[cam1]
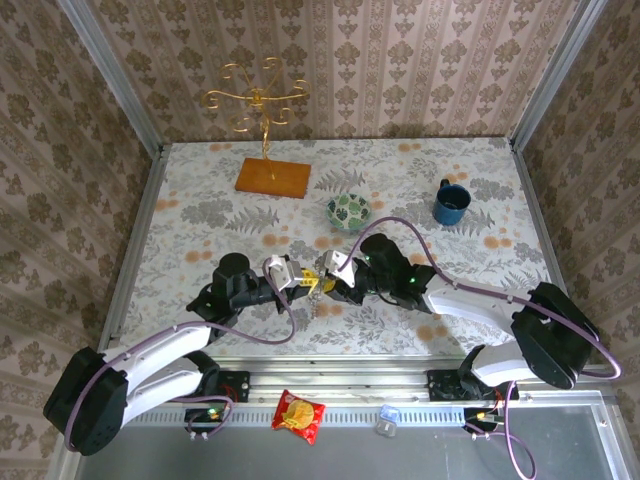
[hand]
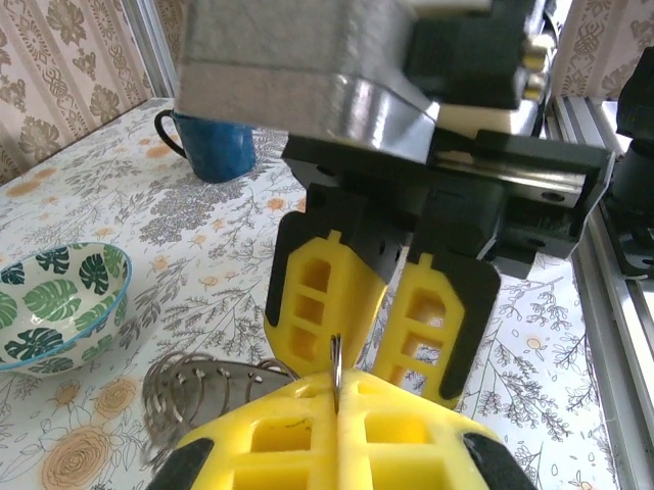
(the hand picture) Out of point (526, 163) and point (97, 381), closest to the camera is point (526, 163).
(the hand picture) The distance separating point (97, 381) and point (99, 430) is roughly 1.6 in.
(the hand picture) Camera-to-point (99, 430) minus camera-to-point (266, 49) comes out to 7.7 in.
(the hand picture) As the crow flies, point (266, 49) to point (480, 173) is 3.0 in.
